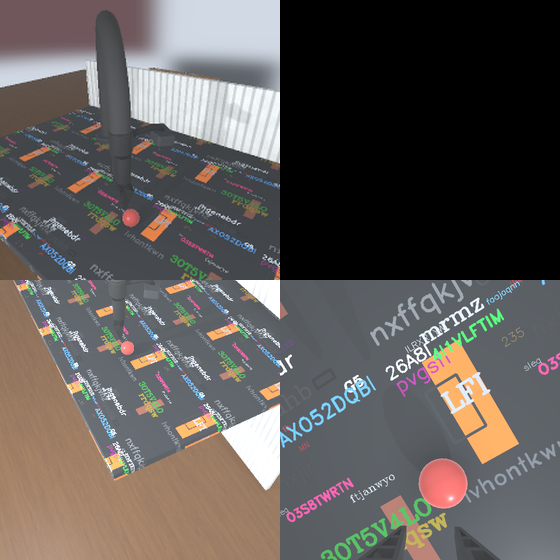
line length the spot at pixel (435, 371) to the ball at (443, 483)	3.7 inches
the spot at pixel (404, 411) depth value	8.4 inches
point-to-point distance the spot at pixel (404, 411)–the spot at pixel (429, 300)	3.9 inches
